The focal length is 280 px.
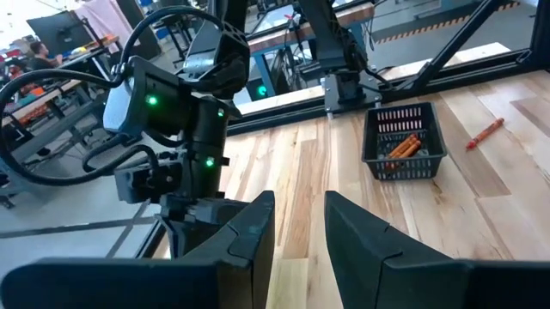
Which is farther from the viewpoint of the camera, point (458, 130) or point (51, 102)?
point (51, 102)

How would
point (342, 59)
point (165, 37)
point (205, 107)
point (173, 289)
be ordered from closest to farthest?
point (173, 289)
point (205, 107)
point (342, 59)
point (165, 37)

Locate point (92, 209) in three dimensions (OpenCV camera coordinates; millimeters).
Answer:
(-1630, 470, 2439)

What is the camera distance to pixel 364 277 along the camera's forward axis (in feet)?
0.22

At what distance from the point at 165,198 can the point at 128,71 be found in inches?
5.04

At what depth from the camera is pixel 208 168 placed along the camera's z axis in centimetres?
30.4

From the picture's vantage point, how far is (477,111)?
50.2cm

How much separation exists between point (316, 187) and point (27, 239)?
3.00 m

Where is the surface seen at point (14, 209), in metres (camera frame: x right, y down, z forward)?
(-2.842, 0.566, 2.983)

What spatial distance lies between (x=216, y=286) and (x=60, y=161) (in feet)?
14.74

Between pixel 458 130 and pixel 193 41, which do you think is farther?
pixel 458 130

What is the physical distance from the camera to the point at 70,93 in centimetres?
346.2

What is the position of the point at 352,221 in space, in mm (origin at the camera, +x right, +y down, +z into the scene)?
(21, 18, 77)

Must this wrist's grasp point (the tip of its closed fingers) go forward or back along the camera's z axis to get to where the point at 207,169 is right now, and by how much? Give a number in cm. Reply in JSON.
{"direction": "forward", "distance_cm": 19.4}

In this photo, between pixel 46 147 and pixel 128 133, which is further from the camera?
pixel 46 147

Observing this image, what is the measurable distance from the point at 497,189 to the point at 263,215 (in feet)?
1.35

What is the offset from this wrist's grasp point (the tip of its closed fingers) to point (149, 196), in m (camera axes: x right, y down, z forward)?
(-0.135, 0.020, 0.163)

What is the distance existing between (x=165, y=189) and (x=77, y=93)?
408.7 centimetres

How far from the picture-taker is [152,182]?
0.884ft

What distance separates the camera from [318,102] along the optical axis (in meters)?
0.70

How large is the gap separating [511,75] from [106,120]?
2.309 ft

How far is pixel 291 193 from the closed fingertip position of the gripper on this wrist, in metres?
0.38

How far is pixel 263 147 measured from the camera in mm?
644

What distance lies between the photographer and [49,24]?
360.6cm

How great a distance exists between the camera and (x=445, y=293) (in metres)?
0.04

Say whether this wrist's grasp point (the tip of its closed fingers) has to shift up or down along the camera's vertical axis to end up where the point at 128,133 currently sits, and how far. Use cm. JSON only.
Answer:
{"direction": "up", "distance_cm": 4.1}

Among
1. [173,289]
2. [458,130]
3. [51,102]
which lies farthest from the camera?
[51,102]
